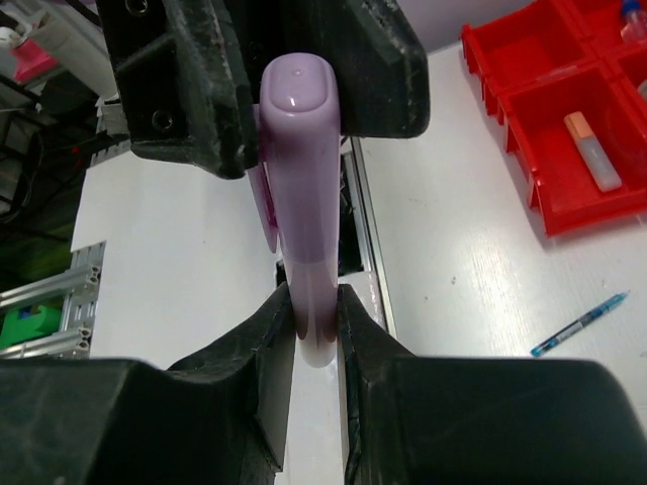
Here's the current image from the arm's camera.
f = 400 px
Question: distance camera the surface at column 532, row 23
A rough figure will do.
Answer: Approximately 581 millimeters.

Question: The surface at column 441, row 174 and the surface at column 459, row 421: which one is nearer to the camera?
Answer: The nearer one is the surface at column 459, row 421.

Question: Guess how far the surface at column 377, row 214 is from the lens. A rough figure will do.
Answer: About 573 millimeters from the camera.

